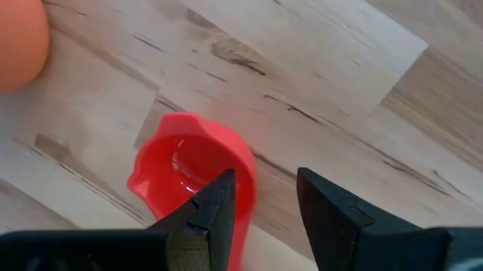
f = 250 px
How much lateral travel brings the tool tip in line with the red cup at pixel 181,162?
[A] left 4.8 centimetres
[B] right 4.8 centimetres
A
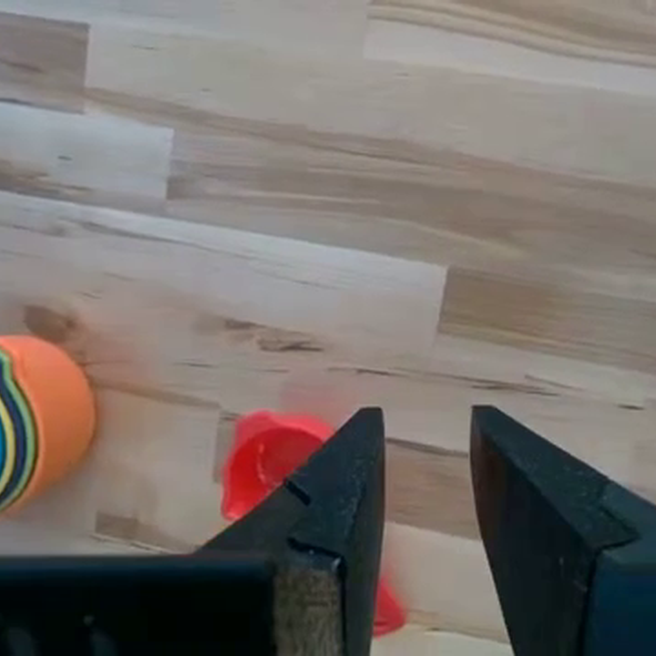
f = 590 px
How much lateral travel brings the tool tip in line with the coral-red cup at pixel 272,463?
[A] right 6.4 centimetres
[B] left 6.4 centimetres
B
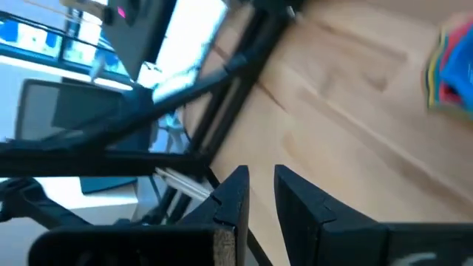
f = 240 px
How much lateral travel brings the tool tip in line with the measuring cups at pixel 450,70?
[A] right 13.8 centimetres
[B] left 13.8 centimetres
A
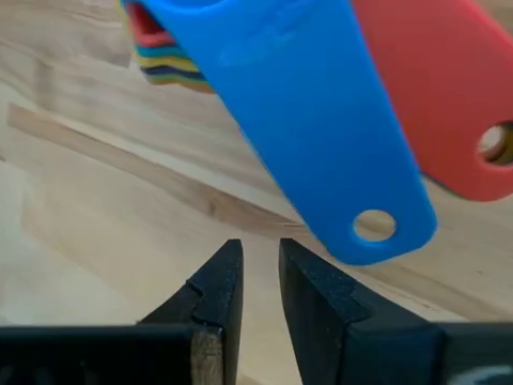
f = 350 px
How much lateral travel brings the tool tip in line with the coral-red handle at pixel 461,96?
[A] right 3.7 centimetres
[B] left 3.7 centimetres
A
